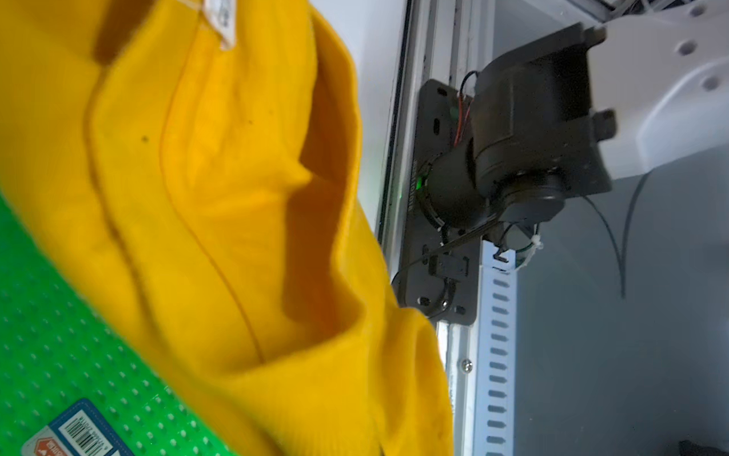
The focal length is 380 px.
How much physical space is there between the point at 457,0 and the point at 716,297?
45.9cm

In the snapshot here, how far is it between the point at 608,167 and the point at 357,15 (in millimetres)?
249

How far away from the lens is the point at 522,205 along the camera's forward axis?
21.7cm

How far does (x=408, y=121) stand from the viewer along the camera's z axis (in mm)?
339

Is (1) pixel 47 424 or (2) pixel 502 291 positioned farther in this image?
(2) pixel 502 291

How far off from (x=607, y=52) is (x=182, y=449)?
0.972ft

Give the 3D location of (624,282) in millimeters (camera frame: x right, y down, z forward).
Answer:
(276, 55, 415)

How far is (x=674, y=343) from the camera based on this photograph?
43.0 centimetres

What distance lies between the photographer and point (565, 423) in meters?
0.340

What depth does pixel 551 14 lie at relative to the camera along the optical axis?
0.460 metres

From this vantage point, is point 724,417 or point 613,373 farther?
point 724,417

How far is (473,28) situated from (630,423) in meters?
0.395

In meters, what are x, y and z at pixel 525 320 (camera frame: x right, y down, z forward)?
(0.143, 0.077, 0.345)

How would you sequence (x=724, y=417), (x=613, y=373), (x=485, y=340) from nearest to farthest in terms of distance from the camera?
(x=485, y=340)
(x=613, y=373)
(x=724, y=417)

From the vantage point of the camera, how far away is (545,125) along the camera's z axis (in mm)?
199

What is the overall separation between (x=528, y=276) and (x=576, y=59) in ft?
0.670

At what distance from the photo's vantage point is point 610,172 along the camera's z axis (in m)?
0.190

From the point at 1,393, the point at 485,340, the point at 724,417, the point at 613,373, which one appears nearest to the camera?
the point at 1,393

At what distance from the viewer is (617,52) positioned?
0.603 feet

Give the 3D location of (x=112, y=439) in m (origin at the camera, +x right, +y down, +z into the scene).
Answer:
(-0.138, 0.109, 0.203)

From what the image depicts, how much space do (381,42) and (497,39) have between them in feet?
0.464

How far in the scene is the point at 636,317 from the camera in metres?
0.411

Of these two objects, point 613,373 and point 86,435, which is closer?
point 86,435
